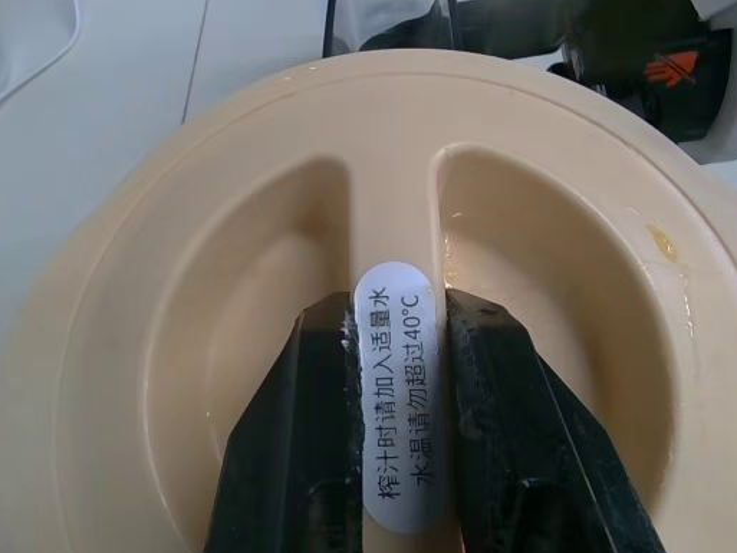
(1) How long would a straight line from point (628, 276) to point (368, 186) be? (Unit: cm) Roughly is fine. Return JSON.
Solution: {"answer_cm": 5}
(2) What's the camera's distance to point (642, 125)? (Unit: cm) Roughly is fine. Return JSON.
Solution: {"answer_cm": 11}
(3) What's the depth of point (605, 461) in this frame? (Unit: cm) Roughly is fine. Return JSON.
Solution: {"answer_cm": 6}
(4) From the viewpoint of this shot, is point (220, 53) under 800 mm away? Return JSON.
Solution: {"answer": true}
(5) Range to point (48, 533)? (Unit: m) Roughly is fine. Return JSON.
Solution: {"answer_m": 0.09}
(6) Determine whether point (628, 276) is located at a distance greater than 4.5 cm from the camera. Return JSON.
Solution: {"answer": true}
